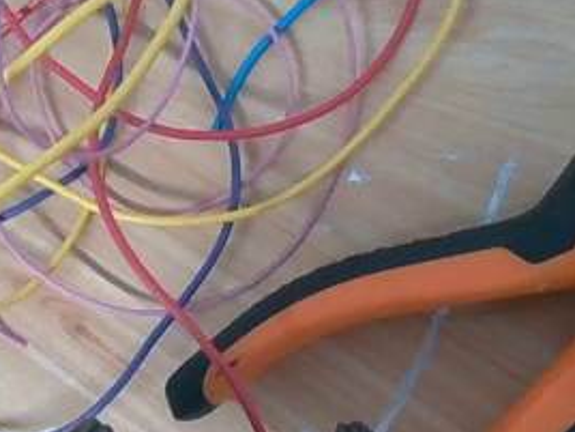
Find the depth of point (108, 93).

It's about 18.0 cm away.

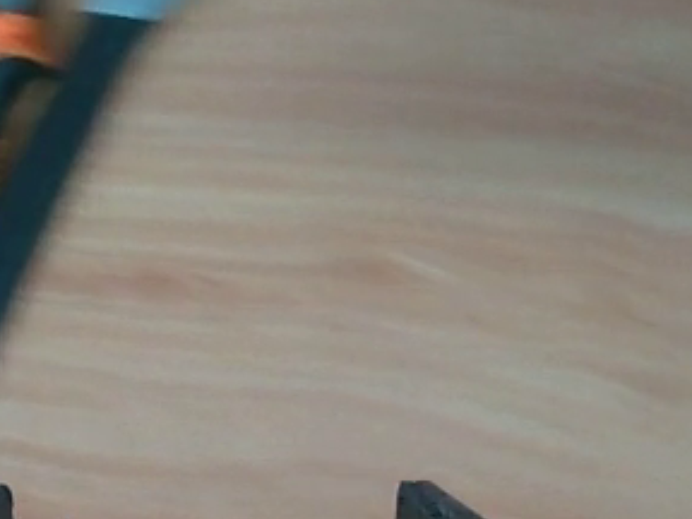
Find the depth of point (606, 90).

It's about 25.8 cm away.

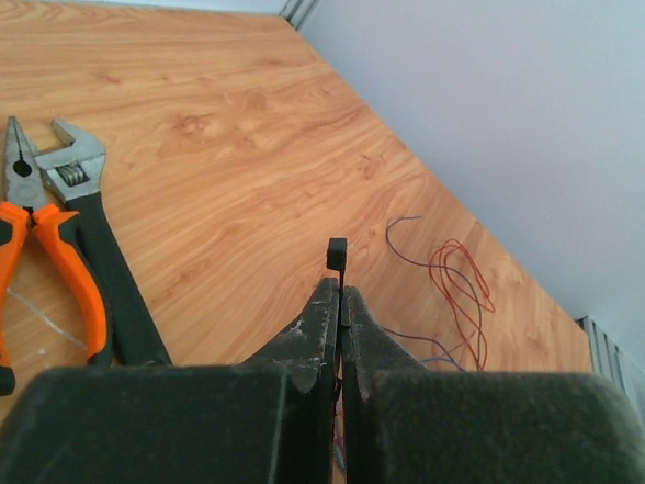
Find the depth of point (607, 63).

It's about 57.2 cm away.

